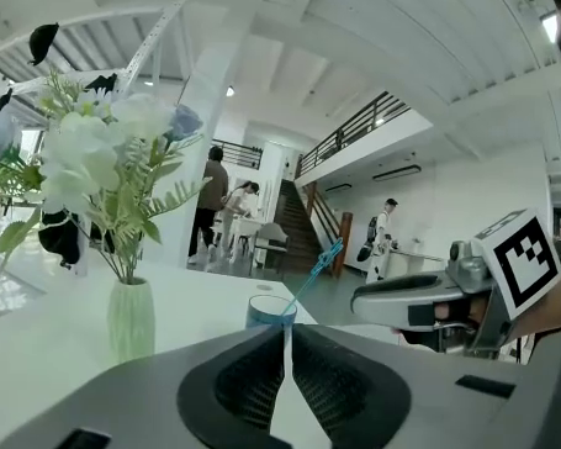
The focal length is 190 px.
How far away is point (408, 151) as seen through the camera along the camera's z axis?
3.05 meters

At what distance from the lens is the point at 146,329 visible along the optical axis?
0.526 feet

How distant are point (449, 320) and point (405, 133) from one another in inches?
129.33

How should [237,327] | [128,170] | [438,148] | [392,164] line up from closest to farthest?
[128,170] < [237,327] < [438,148] < [392,164]

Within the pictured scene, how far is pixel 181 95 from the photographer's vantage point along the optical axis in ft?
3.18

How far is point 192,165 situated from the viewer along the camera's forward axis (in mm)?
988

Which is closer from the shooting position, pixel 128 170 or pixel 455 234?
pixel 128 170

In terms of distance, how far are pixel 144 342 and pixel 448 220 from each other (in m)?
3.95

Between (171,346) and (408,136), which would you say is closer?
(171,346)

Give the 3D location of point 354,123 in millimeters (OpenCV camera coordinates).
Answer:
(1831, -2546, 4211)

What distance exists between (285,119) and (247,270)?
6.25 meters

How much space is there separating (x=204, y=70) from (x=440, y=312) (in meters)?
1.50

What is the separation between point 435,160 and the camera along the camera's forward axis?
2965mm

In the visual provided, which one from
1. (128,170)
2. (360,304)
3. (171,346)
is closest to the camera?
(128,170)

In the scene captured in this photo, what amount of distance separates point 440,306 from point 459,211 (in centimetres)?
372.6

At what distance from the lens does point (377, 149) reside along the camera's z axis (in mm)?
3024

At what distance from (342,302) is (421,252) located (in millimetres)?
2187

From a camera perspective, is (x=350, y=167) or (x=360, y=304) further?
(x=350, y=167)

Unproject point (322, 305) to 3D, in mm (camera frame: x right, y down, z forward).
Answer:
(452, 873, 1875)

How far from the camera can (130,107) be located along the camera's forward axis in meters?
0.09

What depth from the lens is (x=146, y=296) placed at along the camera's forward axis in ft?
0.55

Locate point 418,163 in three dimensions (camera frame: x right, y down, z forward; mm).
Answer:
(2878, -1323, 3295)

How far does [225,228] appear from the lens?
326.4cm
